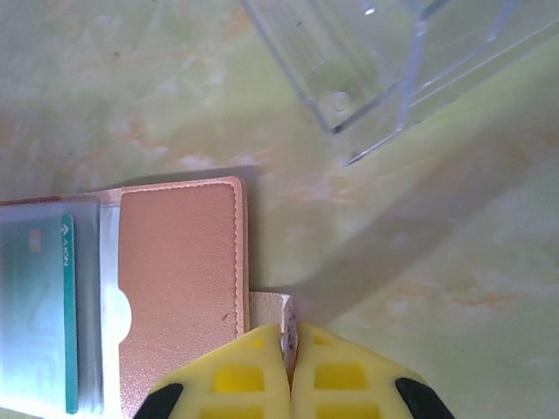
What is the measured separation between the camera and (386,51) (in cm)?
10.9

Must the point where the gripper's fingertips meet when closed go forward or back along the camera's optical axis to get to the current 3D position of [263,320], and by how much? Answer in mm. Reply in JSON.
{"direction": "forward", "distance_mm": 27}

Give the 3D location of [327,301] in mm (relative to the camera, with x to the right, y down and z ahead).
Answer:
(15, 30, 113)

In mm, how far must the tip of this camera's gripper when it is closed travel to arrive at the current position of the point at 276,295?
28

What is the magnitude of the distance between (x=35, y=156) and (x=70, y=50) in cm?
5.8

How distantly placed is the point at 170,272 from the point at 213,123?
0.06 m

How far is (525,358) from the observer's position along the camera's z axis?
0.299 ft

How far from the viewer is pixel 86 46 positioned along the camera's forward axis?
0.17m

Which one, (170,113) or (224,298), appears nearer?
(224,298)

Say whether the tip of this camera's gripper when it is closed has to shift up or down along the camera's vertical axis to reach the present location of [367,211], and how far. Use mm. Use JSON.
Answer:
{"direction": "up", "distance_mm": 36}

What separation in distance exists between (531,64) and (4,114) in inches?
9.73

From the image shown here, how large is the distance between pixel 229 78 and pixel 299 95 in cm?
3.1

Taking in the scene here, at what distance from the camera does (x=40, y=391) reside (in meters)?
0.15

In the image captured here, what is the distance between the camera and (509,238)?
94mm

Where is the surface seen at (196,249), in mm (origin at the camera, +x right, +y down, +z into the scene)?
(-31, 14, 125)

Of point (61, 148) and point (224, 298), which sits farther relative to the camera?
point (61, 148)

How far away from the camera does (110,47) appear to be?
16.0cm

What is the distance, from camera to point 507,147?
0.311 ft

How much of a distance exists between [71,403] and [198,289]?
0.08m

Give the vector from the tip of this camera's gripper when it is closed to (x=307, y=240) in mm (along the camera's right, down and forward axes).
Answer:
(7, -26, 24)

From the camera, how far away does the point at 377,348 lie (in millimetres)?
106

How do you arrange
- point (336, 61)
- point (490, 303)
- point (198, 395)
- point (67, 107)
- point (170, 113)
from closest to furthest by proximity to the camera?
point (198, 395) < point (490, 303) < point (336, 61) < point (170, 113) < point (67, 107)

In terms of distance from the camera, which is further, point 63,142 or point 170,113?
point 63,142

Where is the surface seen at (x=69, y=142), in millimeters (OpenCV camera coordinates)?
(-106, -34, 168)

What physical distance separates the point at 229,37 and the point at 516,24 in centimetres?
9.6

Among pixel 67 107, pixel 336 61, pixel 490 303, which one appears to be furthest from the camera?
pixel 67 107

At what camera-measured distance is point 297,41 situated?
12.2 cm
